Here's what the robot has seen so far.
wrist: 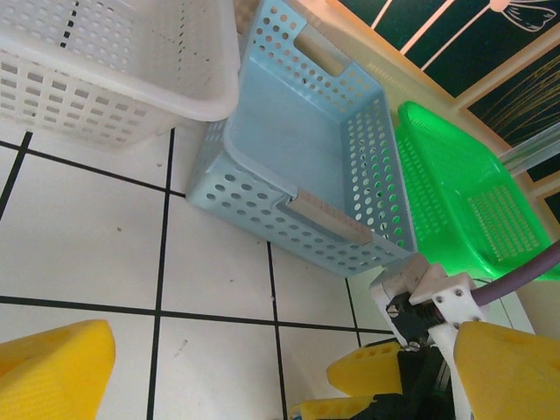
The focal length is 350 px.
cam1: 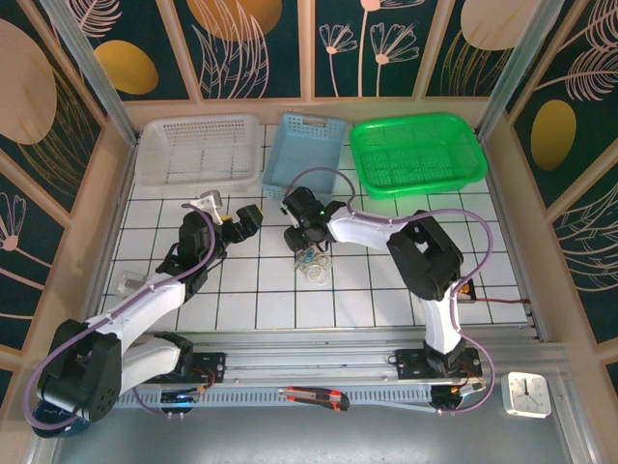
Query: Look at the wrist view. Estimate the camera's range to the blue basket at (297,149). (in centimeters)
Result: 42.4 cm.
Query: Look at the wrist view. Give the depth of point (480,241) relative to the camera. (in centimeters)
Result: 65.8 cm.
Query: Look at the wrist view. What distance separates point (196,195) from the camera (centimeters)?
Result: 27.7 cm.
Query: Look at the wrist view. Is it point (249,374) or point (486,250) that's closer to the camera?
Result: Point (249,374).
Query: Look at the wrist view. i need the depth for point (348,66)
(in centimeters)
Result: 46.5 cm.
